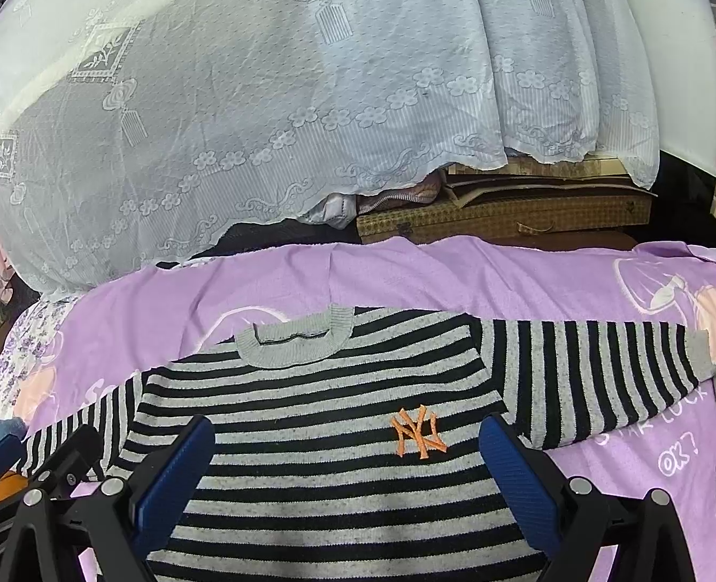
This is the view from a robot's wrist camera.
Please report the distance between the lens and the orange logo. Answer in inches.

10.7

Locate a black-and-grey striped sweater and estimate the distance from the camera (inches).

325,474, 9.9 inches

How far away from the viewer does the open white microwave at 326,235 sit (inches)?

not in the image

